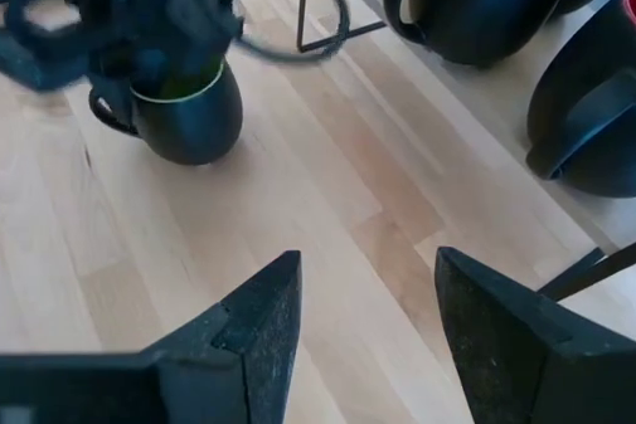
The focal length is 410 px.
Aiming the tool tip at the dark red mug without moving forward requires 137 millimeters right and 26 millimeters up.
